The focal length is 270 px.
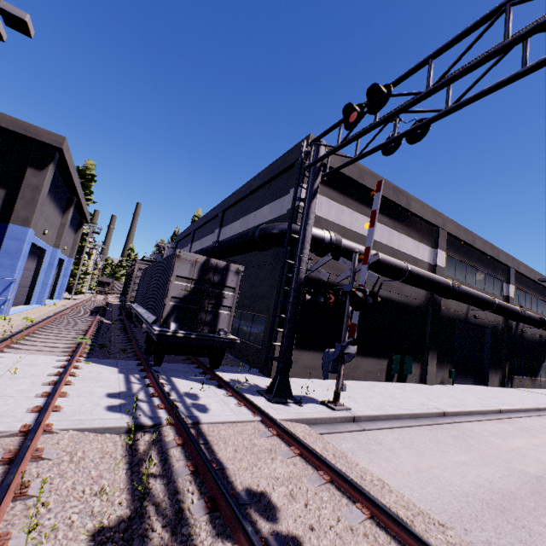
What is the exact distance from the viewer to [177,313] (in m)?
9.19

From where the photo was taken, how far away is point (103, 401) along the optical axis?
6.08 metres

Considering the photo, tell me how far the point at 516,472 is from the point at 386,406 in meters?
3.64

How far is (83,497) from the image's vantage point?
3.42m

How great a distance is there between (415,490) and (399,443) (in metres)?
2.33

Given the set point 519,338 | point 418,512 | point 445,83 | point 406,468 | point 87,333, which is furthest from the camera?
point 519,338

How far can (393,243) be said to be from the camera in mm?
15734

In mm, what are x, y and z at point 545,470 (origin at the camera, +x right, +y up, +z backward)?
(7285, -5279, -7297)

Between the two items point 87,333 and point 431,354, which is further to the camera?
point 431,354

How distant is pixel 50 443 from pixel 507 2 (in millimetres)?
10737

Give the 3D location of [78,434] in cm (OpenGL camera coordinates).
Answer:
(-336, -280, -473)

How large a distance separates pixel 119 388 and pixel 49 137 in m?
16.5

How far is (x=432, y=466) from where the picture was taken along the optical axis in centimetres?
637

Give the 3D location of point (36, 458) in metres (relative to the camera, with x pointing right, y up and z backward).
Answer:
(-3.33, -2.61, -3.85)

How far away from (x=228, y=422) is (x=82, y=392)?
138 inches

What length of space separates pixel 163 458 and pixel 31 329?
11.2m

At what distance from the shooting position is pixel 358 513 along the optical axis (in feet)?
13.0

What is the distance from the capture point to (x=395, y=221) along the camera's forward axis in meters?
15.9

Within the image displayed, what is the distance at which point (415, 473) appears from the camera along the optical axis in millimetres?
5852

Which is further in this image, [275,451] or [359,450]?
[359,450]

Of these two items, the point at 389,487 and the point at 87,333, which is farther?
the point at 87,333

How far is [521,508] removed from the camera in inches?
207

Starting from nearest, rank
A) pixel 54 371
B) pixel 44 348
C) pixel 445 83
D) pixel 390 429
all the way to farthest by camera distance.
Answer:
1. pixel 445 83
2. pixel 54 371
3. pixel 390 429
4. pixel 44 348
